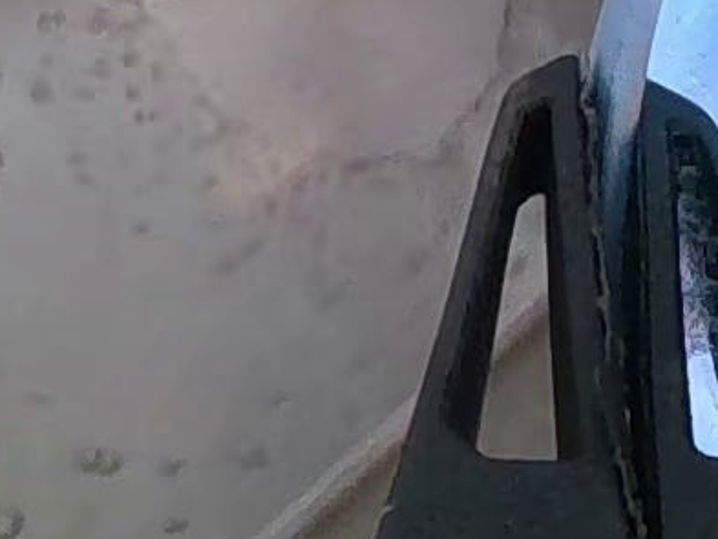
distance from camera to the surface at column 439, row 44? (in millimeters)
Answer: 546 millimetres.
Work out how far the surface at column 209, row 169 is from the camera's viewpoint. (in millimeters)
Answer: 508 millimetres.
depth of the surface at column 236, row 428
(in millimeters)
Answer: 486 millimetres.
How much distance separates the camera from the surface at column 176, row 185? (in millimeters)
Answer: 503 millimetres.
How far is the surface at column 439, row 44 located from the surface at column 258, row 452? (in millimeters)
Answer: 201 millimetres.
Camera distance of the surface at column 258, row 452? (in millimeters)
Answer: 486 millimetres.
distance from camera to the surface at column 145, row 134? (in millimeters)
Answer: 505 millimetres.
